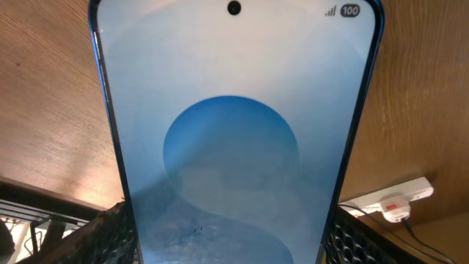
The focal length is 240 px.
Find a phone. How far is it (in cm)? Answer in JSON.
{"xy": [235, 76], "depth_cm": 7.0}
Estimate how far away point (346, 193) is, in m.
0.499
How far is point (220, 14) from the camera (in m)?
0.063
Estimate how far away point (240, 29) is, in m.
0.065
